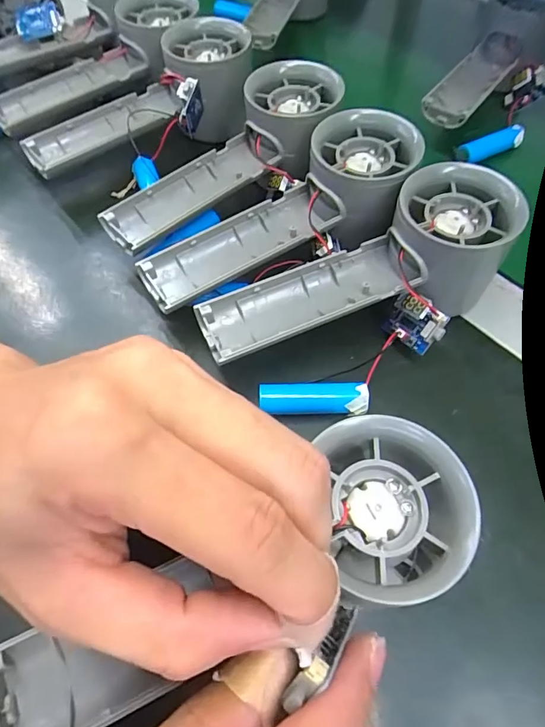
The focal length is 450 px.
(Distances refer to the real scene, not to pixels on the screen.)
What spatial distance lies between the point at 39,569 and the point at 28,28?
1.239 ft

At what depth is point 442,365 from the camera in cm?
23.3

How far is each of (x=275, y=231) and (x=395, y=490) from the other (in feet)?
0.51

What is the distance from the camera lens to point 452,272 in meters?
0.22

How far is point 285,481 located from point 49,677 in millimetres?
111

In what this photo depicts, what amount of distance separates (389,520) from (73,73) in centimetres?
35.2

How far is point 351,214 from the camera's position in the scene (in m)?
0.24

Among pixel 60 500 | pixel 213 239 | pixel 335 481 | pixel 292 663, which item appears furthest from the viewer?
pixel 213 239

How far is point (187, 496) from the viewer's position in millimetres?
93

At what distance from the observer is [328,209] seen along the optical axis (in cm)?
24.5

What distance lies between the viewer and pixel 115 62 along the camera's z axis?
1.054ft

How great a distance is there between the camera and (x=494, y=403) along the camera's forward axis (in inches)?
8.69

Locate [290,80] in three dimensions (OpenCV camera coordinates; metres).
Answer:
(0.011, -0.173, 0.278)

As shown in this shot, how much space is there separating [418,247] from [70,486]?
0.602 feet

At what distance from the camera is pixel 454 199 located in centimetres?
22.6

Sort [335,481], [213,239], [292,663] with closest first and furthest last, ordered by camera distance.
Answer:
[292,663], [335,481], [213,239]

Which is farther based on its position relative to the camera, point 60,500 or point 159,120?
point 159,120

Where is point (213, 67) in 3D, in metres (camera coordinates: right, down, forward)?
(-0.037, -0.183, 0.281)

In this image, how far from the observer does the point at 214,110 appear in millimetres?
302

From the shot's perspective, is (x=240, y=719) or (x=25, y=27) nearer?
(x=240, y=719)

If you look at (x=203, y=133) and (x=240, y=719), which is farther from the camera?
(x=203, y=133)

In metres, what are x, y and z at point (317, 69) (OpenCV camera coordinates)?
(0.027, -0.177, 0.273)

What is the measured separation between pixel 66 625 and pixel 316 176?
218 mm
